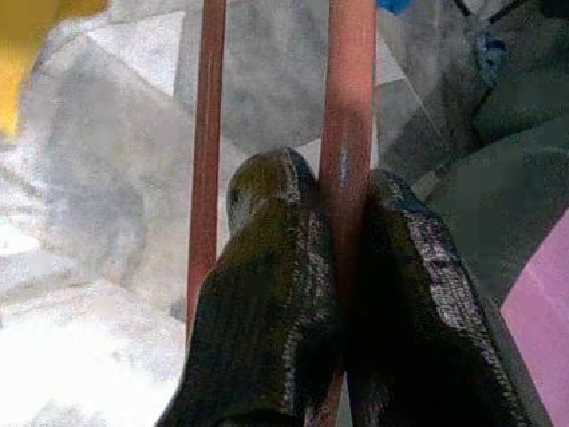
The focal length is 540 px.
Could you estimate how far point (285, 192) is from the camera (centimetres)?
~7.8 centimetres.
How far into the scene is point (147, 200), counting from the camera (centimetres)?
~84.3 centimetres.
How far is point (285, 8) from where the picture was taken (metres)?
~1.003 metres.
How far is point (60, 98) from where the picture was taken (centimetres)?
~78.5 centimetres.
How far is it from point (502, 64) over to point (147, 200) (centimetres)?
~85.0 centimetres.
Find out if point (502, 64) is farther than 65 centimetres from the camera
Yes.
